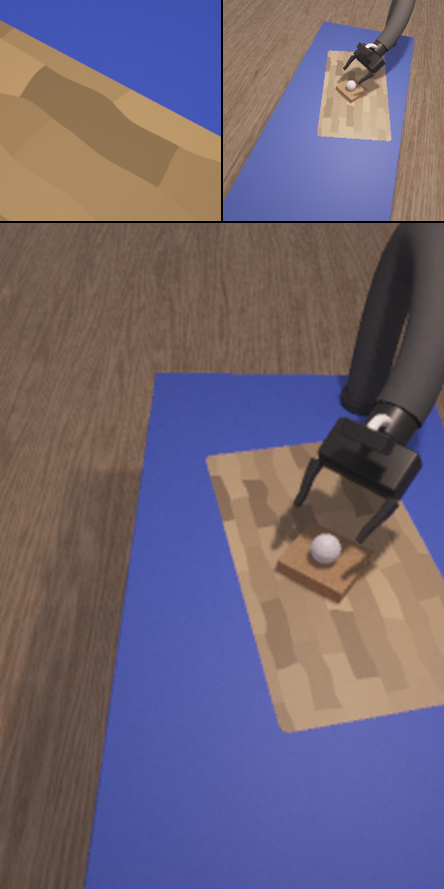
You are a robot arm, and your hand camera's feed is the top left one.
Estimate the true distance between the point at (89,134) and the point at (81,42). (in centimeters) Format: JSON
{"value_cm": 8.5}
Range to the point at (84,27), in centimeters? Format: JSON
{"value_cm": 33.2}
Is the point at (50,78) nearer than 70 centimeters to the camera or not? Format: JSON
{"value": true}
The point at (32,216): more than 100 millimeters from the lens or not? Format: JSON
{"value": true}
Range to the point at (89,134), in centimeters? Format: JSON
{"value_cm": 26.6}
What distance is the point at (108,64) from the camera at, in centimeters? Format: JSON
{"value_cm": 30.6}
